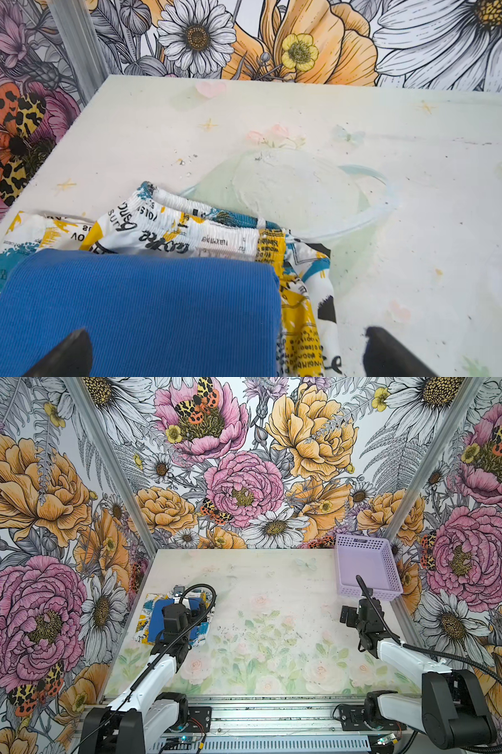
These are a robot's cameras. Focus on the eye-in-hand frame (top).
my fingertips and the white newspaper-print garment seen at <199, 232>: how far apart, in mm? 151 millimetres, roughly.
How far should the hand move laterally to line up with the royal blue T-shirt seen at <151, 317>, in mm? 47 millimetres to the left to line up with the royal blue T-shirt seen at <151, 317>.
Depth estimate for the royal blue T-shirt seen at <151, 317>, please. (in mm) About 174 millimetres from the camera.
